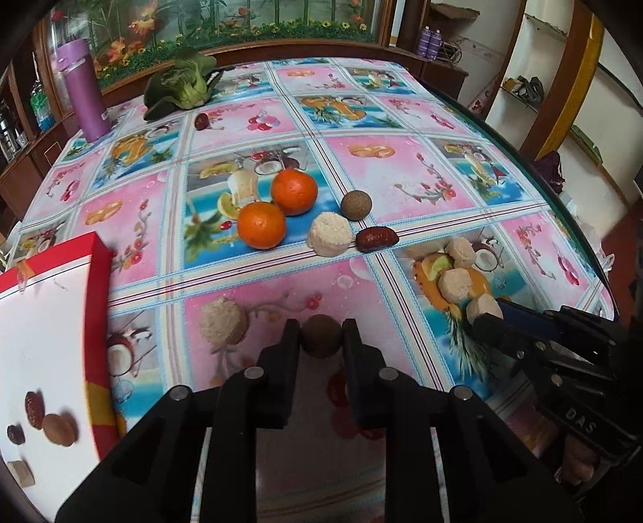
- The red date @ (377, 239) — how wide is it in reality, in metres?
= 0.017
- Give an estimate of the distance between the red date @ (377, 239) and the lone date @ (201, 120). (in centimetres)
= 25.7
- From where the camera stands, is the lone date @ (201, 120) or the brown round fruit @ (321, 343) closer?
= brown round fruit
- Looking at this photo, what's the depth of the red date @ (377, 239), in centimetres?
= 16.1
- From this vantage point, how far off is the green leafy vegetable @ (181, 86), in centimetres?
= 24.6
